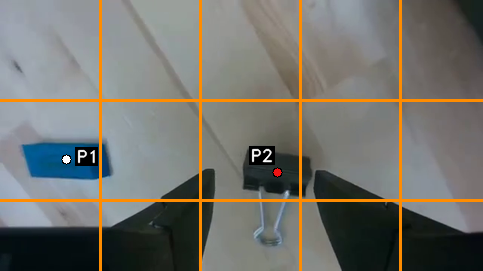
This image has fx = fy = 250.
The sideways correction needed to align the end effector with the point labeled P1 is 11.3 centimeters left.
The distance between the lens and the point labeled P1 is 14.1 centimeters.
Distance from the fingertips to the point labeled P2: 1.0 centimeters.
